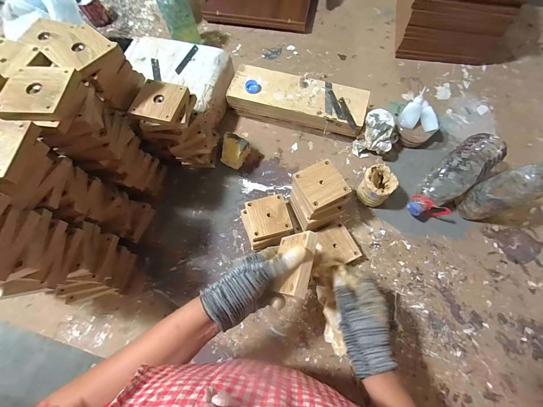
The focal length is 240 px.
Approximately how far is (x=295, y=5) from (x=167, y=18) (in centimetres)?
39.1

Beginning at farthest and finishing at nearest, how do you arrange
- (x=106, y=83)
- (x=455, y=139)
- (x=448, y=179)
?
(x=455, y=139) → (x=448, y=179) → (x=106, y=83)

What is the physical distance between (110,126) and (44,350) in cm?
141.4

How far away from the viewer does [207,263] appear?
50.1 cm

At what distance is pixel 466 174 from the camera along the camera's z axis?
49.2 cm

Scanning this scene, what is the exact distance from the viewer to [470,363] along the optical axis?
0.439m

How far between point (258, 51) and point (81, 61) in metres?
0.513

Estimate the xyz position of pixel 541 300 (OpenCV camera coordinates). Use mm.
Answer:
(549, 197, 482)

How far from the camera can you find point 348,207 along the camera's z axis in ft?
1.833

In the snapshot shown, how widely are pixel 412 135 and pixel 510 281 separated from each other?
0.376 meters

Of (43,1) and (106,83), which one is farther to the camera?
(43,1)

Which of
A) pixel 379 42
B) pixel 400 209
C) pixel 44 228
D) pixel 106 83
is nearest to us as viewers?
pixel 44 228

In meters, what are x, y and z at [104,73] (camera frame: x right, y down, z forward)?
(-0.269, -0.209, 0.381)

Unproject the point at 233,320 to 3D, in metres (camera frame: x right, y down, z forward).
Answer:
(-0.046, 0.143, 0.288)

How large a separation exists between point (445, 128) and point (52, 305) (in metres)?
0.990

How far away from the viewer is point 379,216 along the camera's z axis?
0.551 metres

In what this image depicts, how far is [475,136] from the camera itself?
21.09 inches

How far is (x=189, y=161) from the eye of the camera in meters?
0.583

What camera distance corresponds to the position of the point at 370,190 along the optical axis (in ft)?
1.608

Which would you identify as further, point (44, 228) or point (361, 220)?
point (361, 220)

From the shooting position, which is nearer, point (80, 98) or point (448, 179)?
point (80, 98)

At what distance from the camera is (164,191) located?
22.90 inches

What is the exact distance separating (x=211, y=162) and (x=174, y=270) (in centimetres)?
26.7
